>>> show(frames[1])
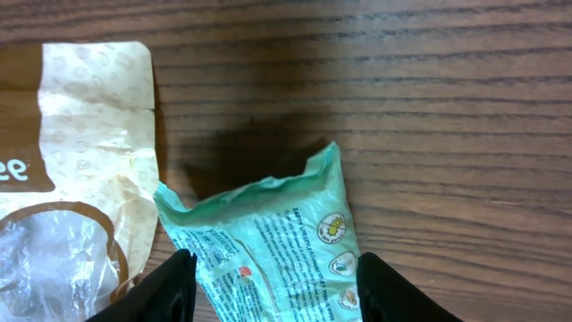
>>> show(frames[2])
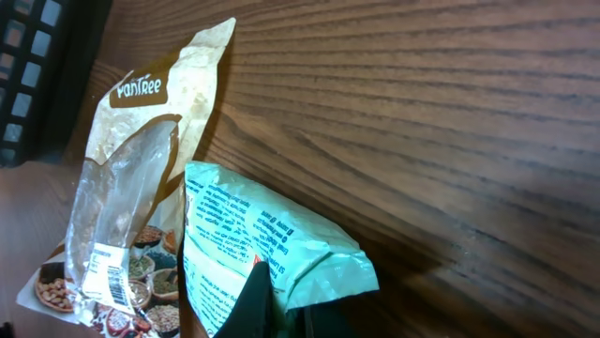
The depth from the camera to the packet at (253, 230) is 9.8 cm.
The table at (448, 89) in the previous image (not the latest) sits 11.7 cm from the camera.
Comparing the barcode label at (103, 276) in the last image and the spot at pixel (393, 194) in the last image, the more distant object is the barcode label at (103, 276) in the last image.
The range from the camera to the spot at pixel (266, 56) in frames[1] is 11.7 cm.
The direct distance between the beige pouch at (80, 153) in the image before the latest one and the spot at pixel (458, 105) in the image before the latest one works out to 15.9 cm.
